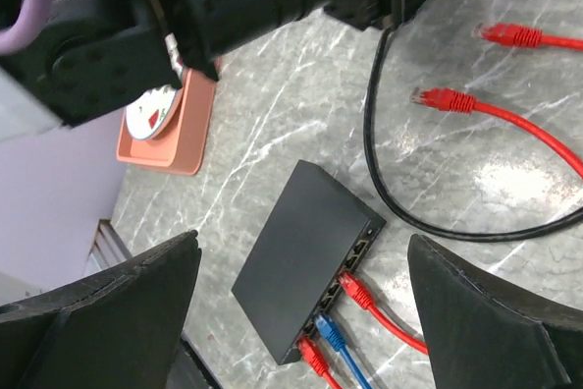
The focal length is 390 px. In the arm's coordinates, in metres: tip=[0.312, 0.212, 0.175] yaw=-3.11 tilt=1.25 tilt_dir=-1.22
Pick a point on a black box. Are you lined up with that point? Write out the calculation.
Black box: pixel (320, 229)
Spot straight below the gripper: (474, 265)
Error right in the image: about -0.117 m
Error up in the image: about 0.035 m
Image right, in the arm's axes = (cos(yaw), sin(yaw)) = (cos(-3.11), sin(-3.11)) = (-1.000, -0.032)
Image up, in the arm's axes = (-sin(yaw), cos(yaw)) = (0.032, -1.000)
Move = error right * image right + error up * image up = -0.117 * (-1.000, -0.032) + 0.035 * (0.032, -1.000) = (0.118, -0.031) m
Target = tip + move = (0.312, 0.212) + (0.118, -0.031) = (0.430, 0.181) m
Distance to move = sqrt(0.118^2 + (-0.031)^2) = 0.122 m
Lined up (within 0.02 m)? 0.122 >= 0.02, so no
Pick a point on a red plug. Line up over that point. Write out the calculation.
Red plug: pixel (505, 34)
Spot straight below the gripper: (474, 265)
Error right in the image: about 0.044 m
Error up in the image: about 0.150 m
Image right, in the arm's axes = (cos(yaw), sin(yaw)) = (cos(-3.11), sin(-3.11)) = (-1.000, -0.032)
Image up, in the arm's axes = (-sin(yaw), cos(yaw)) = (0.032, -1.000)
Move = error right * image right + error up * image up = 0.044 * (-1.000, -0.032) + 0.150 * (0.032, -1.000) = (-0.039, -0.151) m
Target = tip + move = (0.312, 0.212) + (-0.039, -0.151) = (0.273, 0.061) m
Distance to move = sqrt((-0.039)^2 + (-0.151)^2) = 0.156 m
Lined up to begin with (within 0.02 m)? 0.156 >= 0.02, so no
